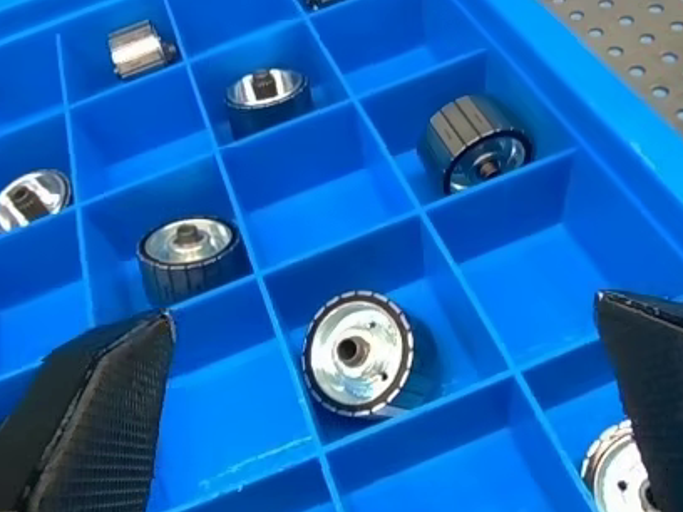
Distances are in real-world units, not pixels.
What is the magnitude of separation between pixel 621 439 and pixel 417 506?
0.06 m

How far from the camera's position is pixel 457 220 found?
20.4 centimetres

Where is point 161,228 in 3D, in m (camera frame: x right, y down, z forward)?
(-0.061, -0.009, 0.220)

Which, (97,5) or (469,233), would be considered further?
(97,5)

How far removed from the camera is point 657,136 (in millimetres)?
175

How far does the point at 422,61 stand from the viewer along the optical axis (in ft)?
0.94

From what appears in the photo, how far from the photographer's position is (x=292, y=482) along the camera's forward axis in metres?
0.17

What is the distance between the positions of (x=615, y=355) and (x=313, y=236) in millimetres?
148

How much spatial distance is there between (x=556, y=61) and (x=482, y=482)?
0.12 metres

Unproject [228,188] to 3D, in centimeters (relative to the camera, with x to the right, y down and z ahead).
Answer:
(-3.7, -2.2, 21.4)

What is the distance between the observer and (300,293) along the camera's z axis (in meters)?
0.20

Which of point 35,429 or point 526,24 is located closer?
point 35,429

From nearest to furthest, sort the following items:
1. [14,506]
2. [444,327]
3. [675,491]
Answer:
[14,506] < [675,491] < [444,327]

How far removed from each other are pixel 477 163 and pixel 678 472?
0.479 ft

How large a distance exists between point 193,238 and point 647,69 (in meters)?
0.20

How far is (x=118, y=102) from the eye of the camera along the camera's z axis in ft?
0.83

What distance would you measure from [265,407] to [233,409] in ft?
0.03

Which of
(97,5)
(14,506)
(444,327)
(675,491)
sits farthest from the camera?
(97,5)

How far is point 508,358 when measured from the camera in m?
0.17

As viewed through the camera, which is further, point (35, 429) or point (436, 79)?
point (436, 79)

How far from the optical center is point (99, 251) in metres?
0.22

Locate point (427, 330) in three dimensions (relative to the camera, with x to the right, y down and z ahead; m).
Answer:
(0.025, 0.022, 0.198)

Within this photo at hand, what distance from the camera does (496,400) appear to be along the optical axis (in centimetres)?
17.2
